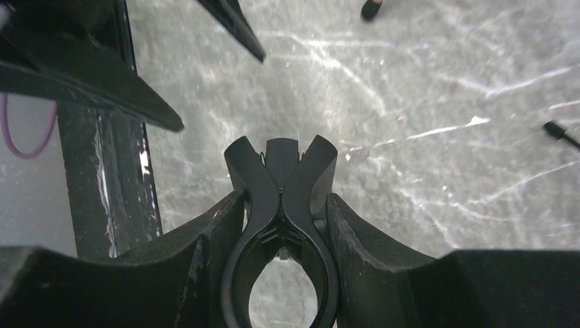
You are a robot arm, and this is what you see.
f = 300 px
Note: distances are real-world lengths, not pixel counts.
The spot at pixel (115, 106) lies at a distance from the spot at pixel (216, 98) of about 238mm.
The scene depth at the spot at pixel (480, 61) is 363mm.
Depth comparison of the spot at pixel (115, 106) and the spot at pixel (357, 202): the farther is the spot at pixel (357, 202).
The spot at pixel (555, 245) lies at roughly 343mm from the camera.
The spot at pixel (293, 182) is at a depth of 129mm.
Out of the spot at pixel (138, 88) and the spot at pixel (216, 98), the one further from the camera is the spot at pixel (216, 98).
